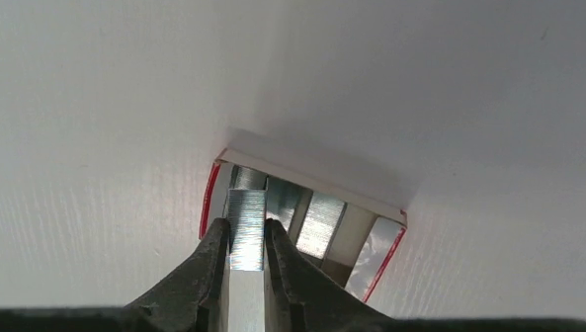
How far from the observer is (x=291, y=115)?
0.470 feet

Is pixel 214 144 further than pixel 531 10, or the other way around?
pixel 214 144

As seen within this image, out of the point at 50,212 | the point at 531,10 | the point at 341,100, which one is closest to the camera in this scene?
the point at 531,10

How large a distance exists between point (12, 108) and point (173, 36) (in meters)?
0.086

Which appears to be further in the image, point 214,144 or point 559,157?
point 214,144

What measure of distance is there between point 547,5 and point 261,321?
6.04 inches

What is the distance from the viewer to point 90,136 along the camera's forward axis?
16.7cm

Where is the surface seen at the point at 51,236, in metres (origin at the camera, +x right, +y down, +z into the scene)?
(-0.119, 0.035, 0.197)

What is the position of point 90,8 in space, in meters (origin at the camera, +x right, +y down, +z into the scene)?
(-0.071, -0.055, 0.143)

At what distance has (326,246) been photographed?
0.504 feet

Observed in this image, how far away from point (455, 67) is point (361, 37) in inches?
1.10

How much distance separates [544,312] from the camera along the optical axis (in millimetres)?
152

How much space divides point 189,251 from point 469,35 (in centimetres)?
13.2

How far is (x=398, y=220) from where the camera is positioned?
0.479 feet

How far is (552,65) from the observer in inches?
4.75

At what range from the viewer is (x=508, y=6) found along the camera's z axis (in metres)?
0.117

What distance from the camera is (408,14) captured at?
0.123 meters

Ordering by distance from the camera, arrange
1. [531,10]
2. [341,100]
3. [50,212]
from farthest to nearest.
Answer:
[50,212]
[341,100]
[531,10]

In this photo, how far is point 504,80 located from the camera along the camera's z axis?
0.409 feet

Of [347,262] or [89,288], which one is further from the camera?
[89,288]

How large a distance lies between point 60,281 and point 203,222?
103mm

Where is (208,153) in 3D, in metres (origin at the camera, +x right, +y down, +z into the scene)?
(-0.032, -0.005, 0.157)

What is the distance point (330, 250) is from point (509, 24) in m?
0.088
